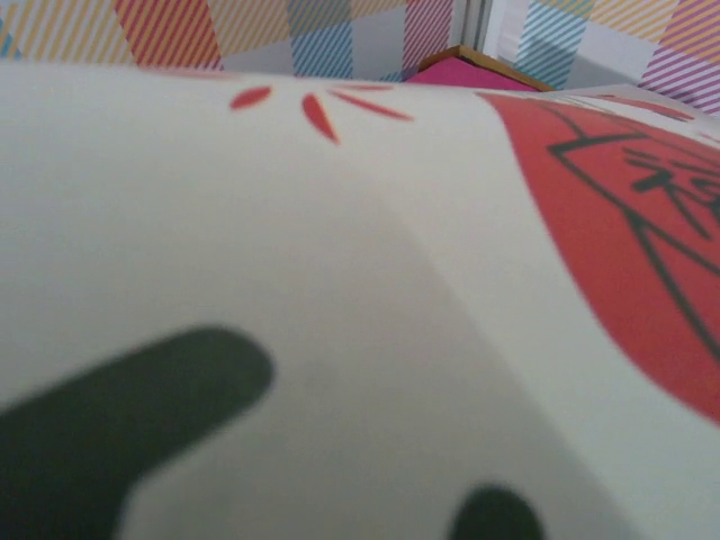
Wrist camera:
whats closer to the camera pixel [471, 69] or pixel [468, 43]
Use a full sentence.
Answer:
Of pixel [471, 69] and pixel [468, 43], the camera is closer to pixel [471, 69].
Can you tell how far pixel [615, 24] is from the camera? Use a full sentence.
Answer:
The camera sees pixel [615, 24] at a depth of 498 mm.
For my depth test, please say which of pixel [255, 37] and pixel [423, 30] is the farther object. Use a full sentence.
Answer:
As for pixel [255, 37] and pixel [423, 30], the farther away is pixel [423, 30].
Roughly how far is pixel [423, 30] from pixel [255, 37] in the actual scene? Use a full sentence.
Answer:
The distance separating pixel [423, 30] and pixel [255, 37] is roughly 260 mm.
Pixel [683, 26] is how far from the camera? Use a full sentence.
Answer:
The range from the camera to pixel [683, 26] is 449 mm.
